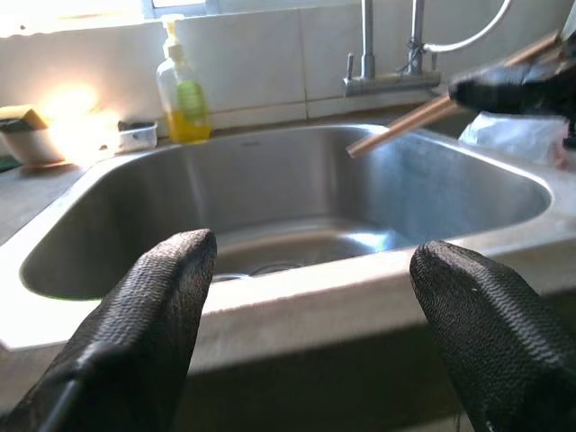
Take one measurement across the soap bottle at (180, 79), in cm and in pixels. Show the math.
Real span ≈ 6.0 cm
Edges: (158, 84), (196, 76)
Span in pixels = √((196 - 158)² + (84 - 76)²) = 39 px
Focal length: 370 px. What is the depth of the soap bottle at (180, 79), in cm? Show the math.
Depth = focal length · real span / span in pixels = 370 · 6.0 / 39 = 56.9 cm
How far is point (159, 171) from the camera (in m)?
0.564
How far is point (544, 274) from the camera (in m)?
0.180
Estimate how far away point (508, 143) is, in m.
0.387
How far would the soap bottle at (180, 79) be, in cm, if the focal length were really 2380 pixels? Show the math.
Depth = focal length · real span / span in pixels = 2380 · 6.0 / 39 = 366.2 cm
